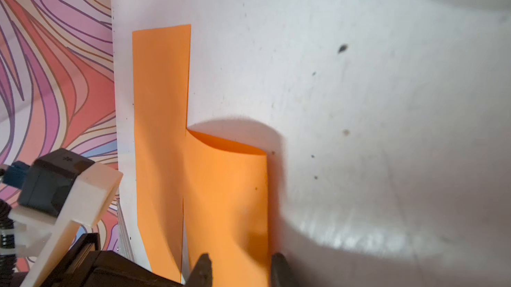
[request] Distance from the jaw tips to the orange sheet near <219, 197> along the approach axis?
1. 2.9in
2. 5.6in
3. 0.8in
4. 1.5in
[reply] 4
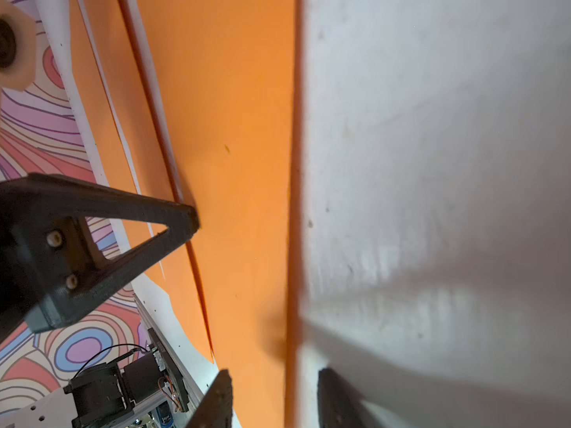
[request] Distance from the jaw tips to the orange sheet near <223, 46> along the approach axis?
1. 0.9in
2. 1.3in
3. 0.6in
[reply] 2
